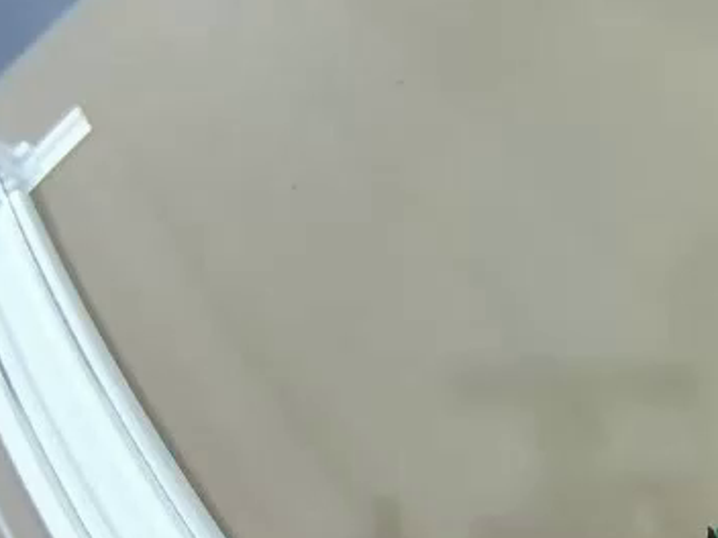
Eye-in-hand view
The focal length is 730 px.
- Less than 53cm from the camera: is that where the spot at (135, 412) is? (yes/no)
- yes
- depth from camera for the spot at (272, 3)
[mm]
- approximately 310mm
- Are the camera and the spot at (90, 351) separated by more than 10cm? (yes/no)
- yes
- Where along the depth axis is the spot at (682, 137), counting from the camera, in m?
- approximately 0.245m
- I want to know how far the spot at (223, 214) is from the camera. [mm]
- approximately 291mm
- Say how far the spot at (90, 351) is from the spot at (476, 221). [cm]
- approximately 16.3cm
